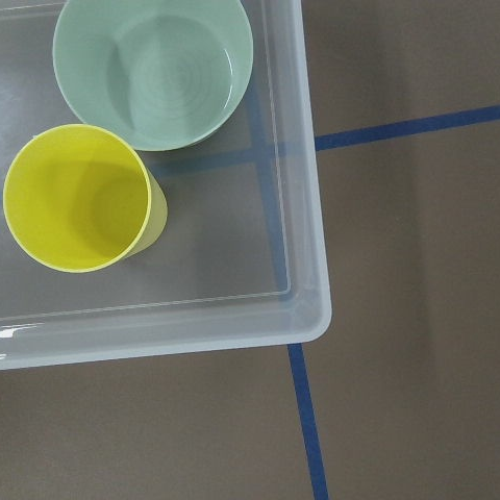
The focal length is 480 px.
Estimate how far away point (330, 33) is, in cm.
33.3
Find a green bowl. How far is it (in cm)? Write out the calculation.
Pixel: (154, 72)
Edge pixels: (56, 75), (249, 75)
Size in the image = 249 - 56 = 193 px
Physical size: about 12.0 cm
Depth = focal length * physical size / size in the image = 480 * 12.0 / 193 = 29.8 cm
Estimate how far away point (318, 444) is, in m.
0.331
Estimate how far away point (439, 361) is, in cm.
33.2
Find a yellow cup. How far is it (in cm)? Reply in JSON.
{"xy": [84, 205], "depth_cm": 31.8}
